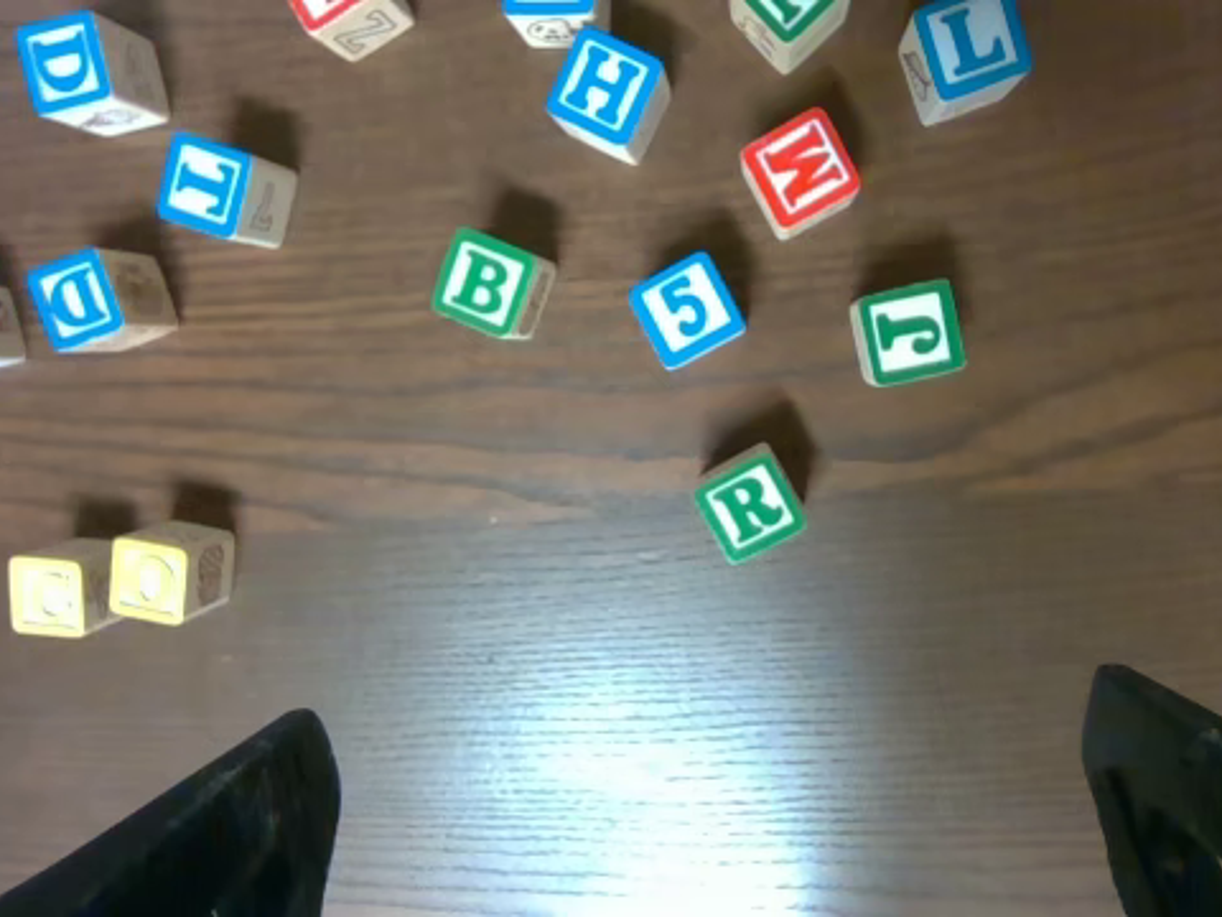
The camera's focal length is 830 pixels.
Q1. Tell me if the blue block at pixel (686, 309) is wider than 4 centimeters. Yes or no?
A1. No.

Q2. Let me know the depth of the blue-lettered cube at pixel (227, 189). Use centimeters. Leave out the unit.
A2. 28.5

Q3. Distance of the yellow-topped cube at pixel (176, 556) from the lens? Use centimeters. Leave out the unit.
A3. 30.5

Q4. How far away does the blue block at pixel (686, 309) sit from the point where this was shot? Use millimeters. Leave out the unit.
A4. 276

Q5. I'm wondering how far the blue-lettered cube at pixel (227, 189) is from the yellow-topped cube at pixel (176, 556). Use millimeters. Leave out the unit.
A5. 135

